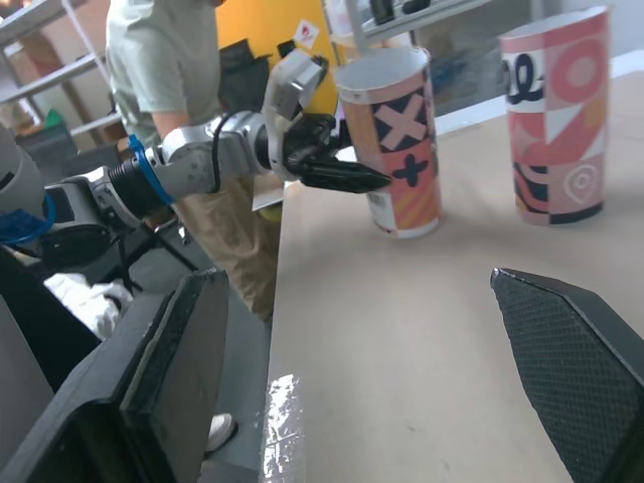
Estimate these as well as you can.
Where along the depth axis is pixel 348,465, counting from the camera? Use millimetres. About 186 millimetres
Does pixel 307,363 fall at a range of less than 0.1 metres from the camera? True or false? False
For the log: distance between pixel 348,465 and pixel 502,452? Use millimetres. About 69 millimetres
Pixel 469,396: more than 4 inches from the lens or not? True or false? True
